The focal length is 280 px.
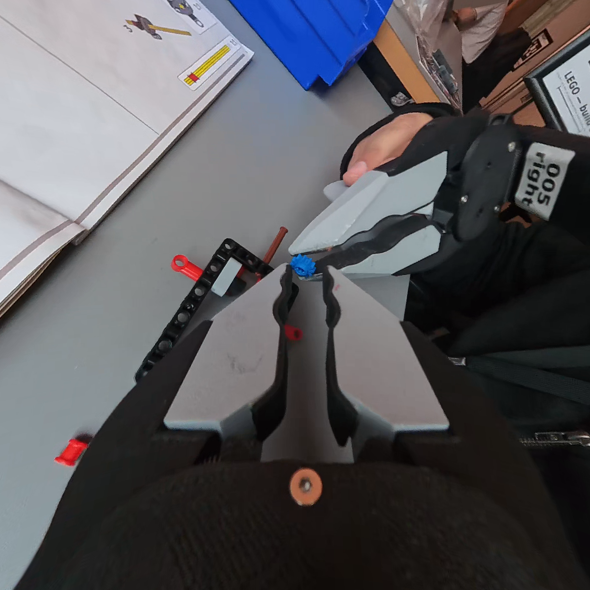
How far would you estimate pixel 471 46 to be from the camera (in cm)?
221.3

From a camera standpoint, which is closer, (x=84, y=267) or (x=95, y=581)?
(x=95, y=581)

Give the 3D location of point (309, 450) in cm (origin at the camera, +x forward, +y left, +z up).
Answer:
(17.8, -1.1, -10.0)

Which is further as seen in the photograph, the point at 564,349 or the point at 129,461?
the point at 564,349

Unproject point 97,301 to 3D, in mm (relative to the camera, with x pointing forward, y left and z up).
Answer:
(139, 94, -3)

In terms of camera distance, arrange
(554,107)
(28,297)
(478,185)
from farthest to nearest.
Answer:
(554,107)
(478,185)
(28,297)

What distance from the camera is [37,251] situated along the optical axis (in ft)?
0.395

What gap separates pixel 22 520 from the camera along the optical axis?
10.4cm

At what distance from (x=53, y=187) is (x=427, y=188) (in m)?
0.194

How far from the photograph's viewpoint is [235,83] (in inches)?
10.22

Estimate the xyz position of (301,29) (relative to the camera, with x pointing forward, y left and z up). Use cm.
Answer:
(28.9, -0.9, 27.8)

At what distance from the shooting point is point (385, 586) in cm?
3.9

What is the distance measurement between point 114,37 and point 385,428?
27.9 cm

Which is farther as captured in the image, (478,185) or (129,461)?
(478,185)

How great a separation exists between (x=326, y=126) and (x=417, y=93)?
271 mm

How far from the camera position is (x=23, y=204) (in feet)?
0.417

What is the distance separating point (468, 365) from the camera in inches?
9.85

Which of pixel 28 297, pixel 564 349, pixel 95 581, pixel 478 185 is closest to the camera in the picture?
pixel 95 581

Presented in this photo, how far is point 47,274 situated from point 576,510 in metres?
0.328

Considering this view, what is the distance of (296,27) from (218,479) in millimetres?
395

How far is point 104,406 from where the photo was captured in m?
0.127

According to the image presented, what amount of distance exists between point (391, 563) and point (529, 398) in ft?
0.824

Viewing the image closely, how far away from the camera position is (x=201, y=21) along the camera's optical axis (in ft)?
0.824
